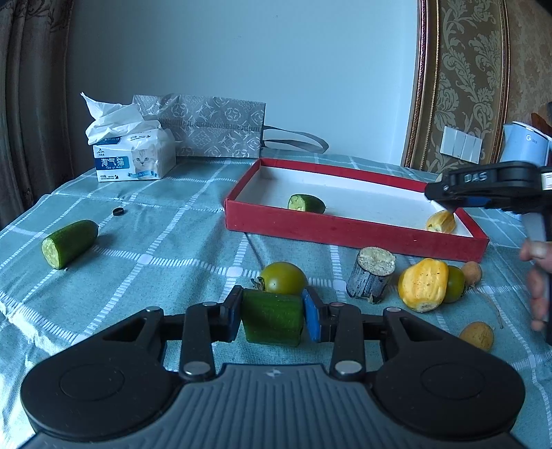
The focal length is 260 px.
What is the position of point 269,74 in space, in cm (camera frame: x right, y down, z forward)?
(-1.0, -47.0, 67.9)

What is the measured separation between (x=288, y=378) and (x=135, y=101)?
0.581 m

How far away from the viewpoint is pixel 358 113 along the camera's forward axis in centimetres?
71.4

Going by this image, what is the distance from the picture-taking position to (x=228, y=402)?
4.9 centimetres

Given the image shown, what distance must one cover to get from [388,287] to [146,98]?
1.806 ft

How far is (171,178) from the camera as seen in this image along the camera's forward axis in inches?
15.97

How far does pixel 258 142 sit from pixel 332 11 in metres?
0.532

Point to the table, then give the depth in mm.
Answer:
(155, 241), 246 mm

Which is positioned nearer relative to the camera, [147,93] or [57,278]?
[57,278]

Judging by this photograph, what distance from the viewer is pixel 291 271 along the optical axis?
0.586 ft

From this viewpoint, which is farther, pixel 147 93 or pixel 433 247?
pixel 147 93

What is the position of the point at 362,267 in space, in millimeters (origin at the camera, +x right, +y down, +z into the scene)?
(69, 29, 191)

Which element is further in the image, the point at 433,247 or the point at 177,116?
the point at 177,116

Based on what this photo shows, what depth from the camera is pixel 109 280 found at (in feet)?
0.623

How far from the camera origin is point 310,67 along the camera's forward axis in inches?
25.97

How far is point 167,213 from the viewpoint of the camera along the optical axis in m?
0.295

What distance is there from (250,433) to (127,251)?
0.235 metres

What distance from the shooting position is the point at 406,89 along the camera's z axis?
620 mm
